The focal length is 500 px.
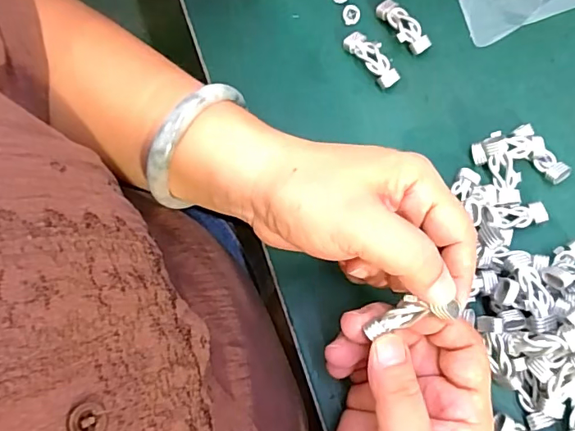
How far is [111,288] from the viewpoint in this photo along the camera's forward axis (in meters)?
0.19

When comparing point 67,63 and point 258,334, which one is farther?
point 258,334

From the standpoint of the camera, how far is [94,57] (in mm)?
255

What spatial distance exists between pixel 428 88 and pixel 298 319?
0.18 metres

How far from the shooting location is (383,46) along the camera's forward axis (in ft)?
1.10

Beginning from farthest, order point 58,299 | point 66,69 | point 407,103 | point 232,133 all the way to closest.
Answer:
point 407,103, point 66,69, point 232,133, point 58,299

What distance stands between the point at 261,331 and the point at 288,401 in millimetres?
48

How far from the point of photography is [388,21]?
1.118ft

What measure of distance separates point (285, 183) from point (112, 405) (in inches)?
4.01

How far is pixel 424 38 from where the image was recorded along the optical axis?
1.087ft

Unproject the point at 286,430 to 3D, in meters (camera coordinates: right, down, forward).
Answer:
(0.001, 0.131, 0.303)

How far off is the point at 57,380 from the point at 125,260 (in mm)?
53

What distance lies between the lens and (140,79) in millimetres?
249

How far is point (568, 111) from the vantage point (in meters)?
0.32

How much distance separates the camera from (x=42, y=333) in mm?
167

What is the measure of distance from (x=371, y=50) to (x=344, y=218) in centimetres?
18.3

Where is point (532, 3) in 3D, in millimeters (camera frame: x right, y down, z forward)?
(179, -154, 340)

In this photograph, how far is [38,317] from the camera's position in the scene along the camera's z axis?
16.7 cm

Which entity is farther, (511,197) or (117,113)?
(511,197)

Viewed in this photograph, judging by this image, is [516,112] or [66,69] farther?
[516,112]

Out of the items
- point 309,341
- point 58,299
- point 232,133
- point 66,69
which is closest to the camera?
point 58,299

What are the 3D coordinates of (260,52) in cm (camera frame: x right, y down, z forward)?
(-1.7, -11.3, 34.9)

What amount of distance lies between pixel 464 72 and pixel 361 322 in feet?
0.68
